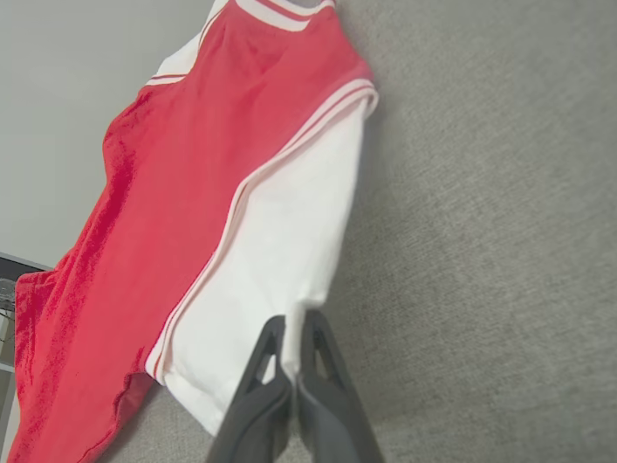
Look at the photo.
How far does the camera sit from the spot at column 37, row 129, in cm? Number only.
74.8

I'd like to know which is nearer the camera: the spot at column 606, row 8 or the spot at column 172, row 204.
spot at column 606, row 8

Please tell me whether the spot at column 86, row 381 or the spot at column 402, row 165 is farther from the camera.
spot at column 86, row 381

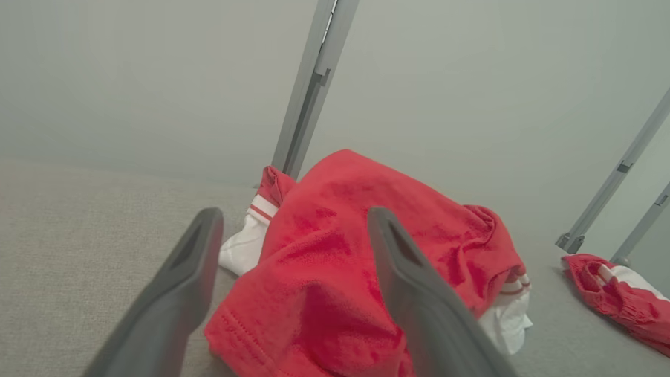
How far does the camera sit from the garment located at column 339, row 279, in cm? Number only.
21.6

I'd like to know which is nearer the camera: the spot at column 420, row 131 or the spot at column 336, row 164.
spot at column 336, row 164

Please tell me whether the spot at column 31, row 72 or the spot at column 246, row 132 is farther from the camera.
spot at column 246, row 132

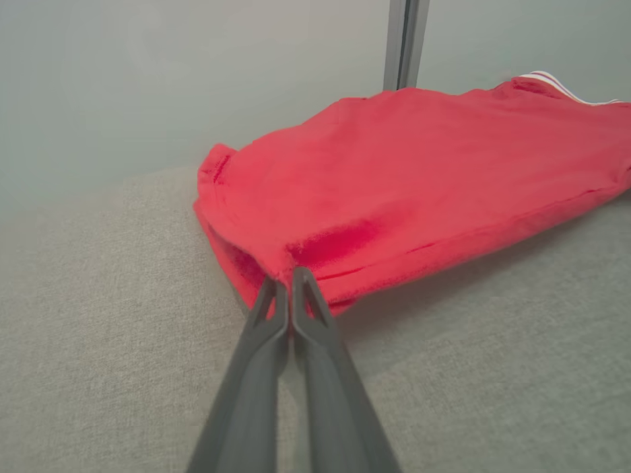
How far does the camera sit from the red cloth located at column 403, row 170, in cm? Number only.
23.1

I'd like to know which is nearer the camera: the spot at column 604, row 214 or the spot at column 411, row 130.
spot at column 604, row 214

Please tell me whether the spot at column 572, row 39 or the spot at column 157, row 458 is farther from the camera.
spot at column 572, row 39

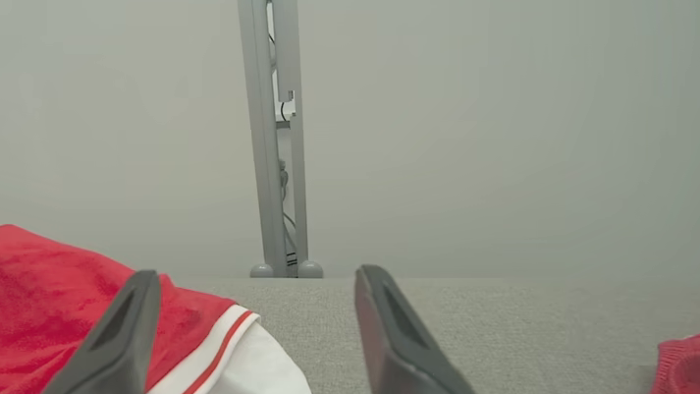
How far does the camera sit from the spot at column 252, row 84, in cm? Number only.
64.1

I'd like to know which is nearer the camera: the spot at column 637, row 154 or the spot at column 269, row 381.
spot at column 269, row 381

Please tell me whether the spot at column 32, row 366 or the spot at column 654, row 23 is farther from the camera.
spot at column 654, row 23

